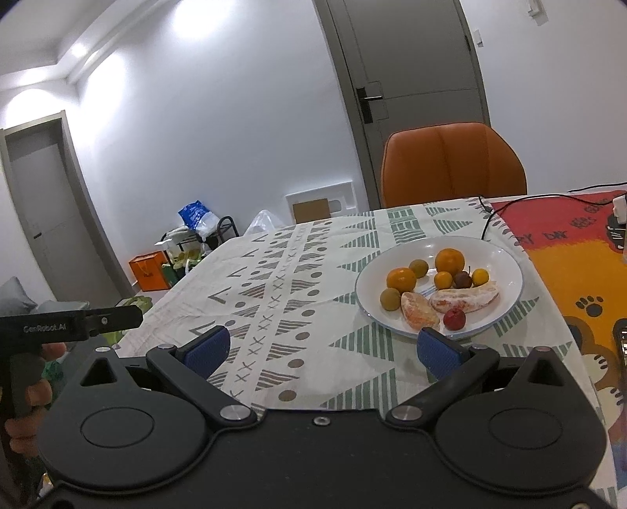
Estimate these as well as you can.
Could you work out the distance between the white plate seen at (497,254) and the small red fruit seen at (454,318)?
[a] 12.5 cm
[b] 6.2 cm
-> a
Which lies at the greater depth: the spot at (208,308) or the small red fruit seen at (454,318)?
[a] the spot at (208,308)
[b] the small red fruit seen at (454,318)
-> a
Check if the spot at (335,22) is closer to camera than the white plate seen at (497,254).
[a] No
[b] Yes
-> a
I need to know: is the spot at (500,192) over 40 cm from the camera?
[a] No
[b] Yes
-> b
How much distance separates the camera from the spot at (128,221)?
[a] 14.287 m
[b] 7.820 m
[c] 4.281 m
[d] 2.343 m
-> d
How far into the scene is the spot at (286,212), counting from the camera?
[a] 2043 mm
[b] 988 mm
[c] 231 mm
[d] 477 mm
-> a
